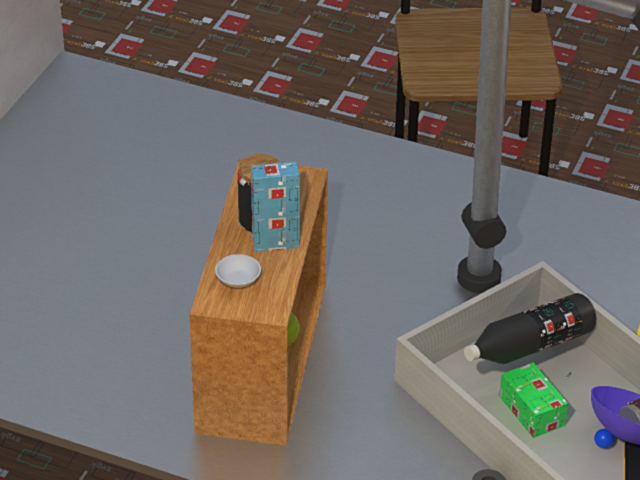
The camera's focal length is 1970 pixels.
In this image, the depth of the ball at (x=603, y=438) is roughly 3.91 meters.
To fit around the bottle at (x=534, y=330), the fingers should spread 0.09 meters.
In reality, the box at (x=275, y=206) is 0.09 meters wide.
